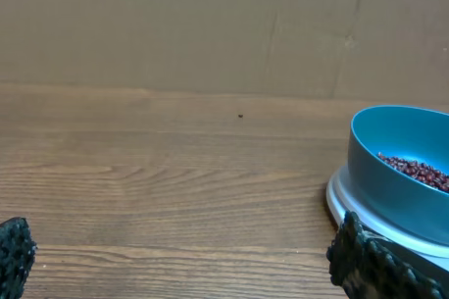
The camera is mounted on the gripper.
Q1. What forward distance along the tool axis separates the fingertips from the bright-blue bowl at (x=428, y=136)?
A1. around 25.3 cm

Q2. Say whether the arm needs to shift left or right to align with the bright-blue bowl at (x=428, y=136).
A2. right

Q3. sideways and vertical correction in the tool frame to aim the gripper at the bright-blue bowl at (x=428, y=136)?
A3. right by 27.9 cm and down by 10.3 cm

